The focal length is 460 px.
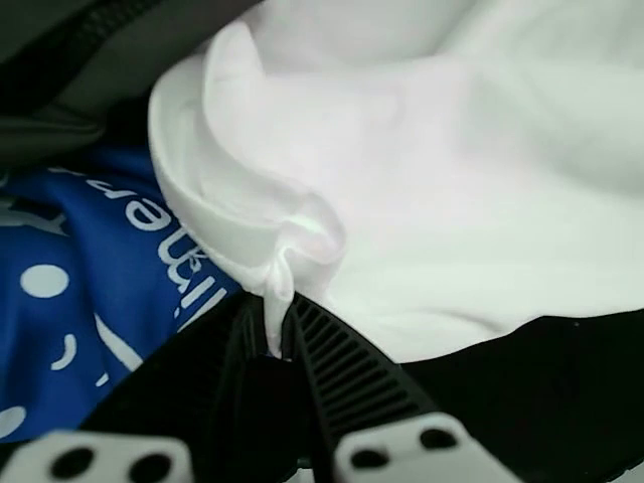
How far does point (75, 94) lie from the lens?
11.6cm

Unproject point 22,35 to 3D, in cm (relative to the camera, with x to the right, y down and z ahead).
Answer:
(-6.2, -4.3, 9.8)

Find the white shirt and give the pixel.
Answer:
(453, 200)

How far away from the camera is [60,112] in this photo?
4.70 inches

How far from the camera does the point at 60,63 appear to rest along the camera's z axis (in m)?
0.11

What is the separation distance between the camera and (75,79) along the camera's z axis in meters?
0.11

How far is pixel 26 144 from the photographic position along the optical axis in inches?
4.57

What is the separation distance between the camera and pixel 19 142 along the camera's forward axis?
11.5 centimetres

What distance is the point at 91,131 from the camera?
5.00 inches

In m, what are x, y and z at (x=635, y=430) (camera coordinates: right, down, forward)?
(0.152, 0.091, 0.212)

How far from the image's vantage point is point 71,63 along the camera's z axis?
0.11 m
